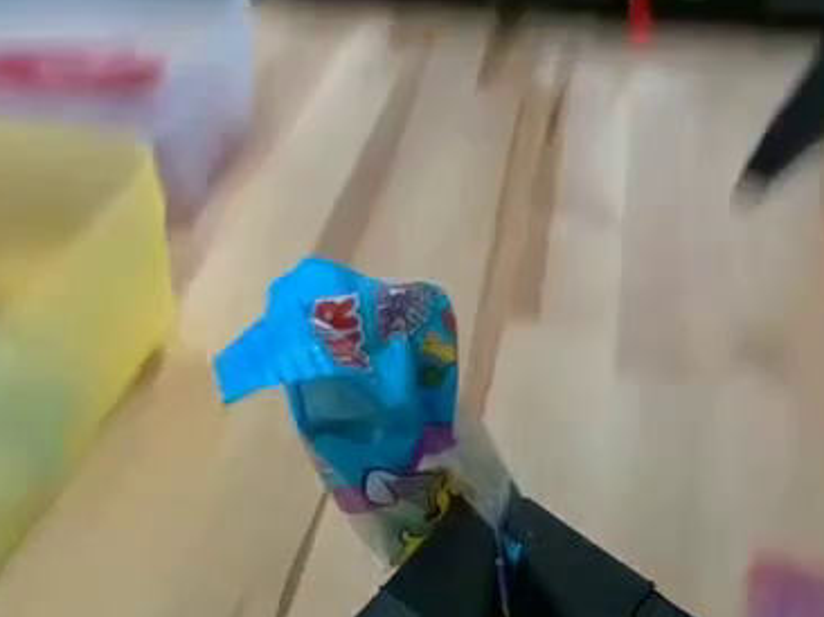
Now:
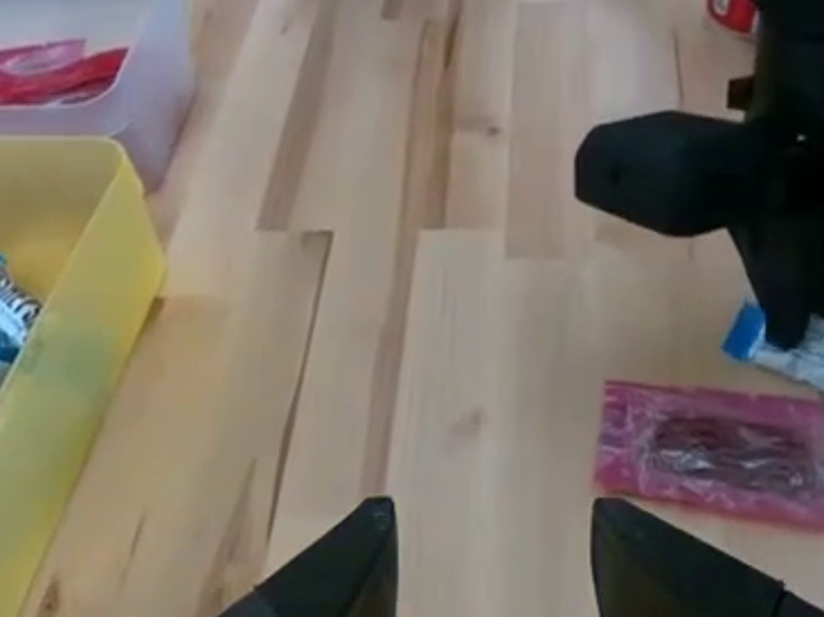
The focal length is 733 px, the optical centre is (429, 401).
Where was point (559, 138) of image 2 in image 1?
[683, 238]
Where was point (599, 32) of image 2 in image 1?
[729, 133]
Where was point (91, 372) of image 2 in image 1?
[42, 436]
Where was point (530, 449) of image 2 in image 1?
out of view
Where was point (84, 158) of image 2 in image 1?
[99, 162]
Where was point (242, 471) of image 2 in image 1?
[224, 611]
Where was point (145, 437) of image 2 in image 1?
[98, 538]
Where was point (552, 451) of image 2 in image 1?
out of view
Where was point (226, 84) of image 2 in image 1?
[289, 125]
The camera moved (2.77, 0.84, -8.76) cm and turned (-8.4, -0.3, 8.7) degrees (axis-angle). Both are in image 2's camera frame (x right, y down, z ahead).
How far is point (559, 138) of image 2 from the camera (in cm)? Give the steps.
Match in image 1: (683, 238)
Lens distortion: small
Corrected for the turn = (683, 238) rotated by (8.4, 0.3, -8.7) degrees = (662, 81)
Disparity in x = 662 − 559 = 103 px
Pixels from centre = 662 − 429 = 233 px
Depth = (focal length × move right − pixels from centre × move ahead) / disparity = (733 × 2.77 − 233 × (-8.76)) / 103 = (2030.41 − (-2041.08)) / 103 = 4071.49 / 103 = 39.5 cm
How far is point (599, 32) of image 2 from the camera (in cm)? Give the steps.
Match in image 1: (729, 133)
Lens distortion: small
Corrected for the turn = (729, 133) rotated by (8.4, 0.3, -8.7) degrees = (700, -44)
Disparity in x = 700 − 599 = 101 px
Pixels from centre = 700 − 429 = 271 px
Depth = (focal length × move right − pixels from centre × move ahead) / disparity = (733 × 2.77 − 271 × (-8.76)) / 101 = (2030.41 − (-2373.96)) / 101 = 4404.37 / 101 = 43.6 cm
